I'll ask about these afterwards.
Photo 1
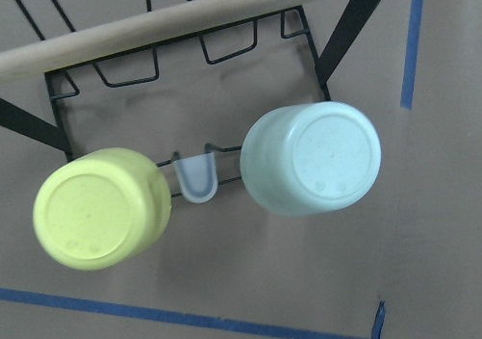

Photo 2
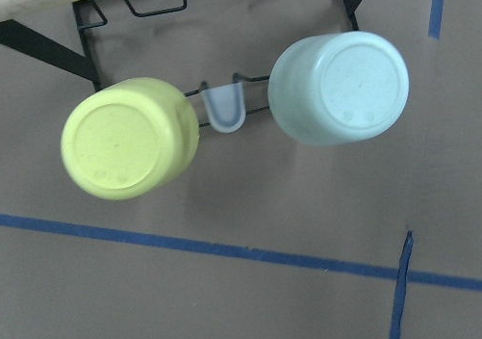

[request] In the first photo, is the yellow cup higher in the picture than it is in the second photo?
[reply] no
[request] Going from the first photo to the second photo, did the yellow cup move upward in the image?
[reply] yes
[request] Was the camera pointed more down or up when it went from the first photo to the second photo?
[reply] down
